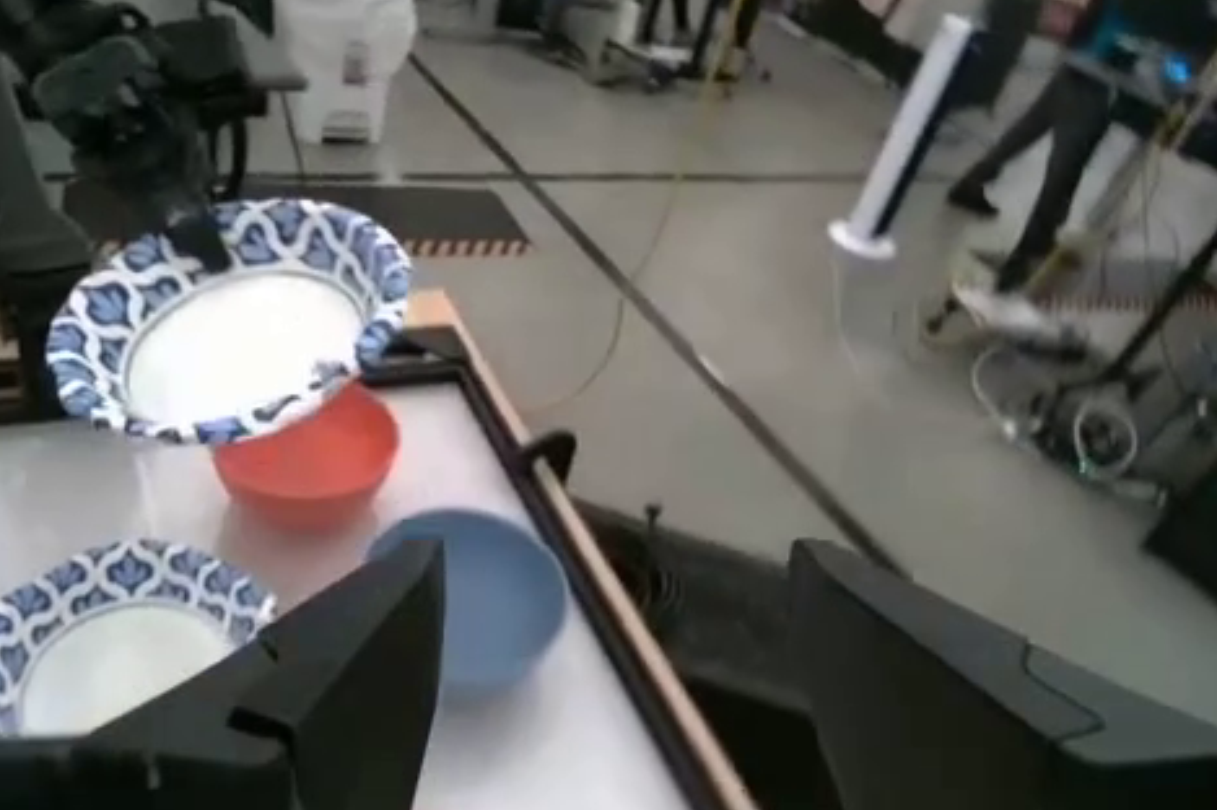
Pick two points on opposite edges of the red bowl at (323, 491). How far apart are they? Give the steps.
Physical size ≈ 14.9 cm
Opposite edges: (242, 504), (396, 430)
Size in the image = √((396 − 242)² + (504 − 430)²) = 171 px
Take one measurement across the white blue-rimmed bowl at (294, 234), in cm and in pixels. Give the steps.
Physical size ≈ 19.1 cm
Opposite edges: (61, 397), (402, 251)
Size in the image = √((402 − 61)² + (397 − 251)²) = 371 px
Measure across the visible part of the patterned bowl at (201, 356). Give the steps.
Physical size ≈ 19.2 cm
Opposite edges: (59, 398), (403, 251)
Size in the image = √((403 − 59)² + (398 − 251)²) = 374 px
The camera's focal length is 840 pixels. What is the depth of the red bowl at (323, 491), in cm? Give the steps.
Depth = focal length × physical size ÷ size in the image = 840 × 14.9 ÷ 171 = 73.2 cm
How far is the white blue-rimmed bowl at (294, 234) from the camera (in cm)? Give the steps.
Depth = focal length × physical size ÷ size in the image = 840 × 19.1 ÷ 371 = 43.2 cm
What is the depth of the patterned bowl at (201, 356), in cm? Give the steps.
Depth = focal length × physical size ÷ size in the image = 840 × 19.2 ÷ 374 = 43.1 cm
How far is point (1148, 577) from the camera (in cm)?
242.5
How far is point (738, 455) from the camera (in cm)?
248.7
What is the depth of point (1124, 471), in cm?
276.1
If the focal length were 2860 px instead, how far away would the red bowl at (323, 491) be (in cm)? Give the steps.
Depth = focal length × physical size ÷ size in the image = 2860 × 14.9 ÷ 171 = 249.2 cm
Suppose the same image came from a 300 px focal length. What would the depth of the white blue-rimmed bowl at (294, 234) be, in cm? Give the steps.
Depth = focal length × physical size ÷ size in the image = 300 × 19.1 ÷ 371 = 15.4 cm
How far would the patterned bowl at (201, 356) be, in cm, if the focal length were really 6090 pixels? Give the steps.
Depth = focal length × physical size ÷ size in the image = 6090 × 19.2 ÷ 374 = 312.6 cm
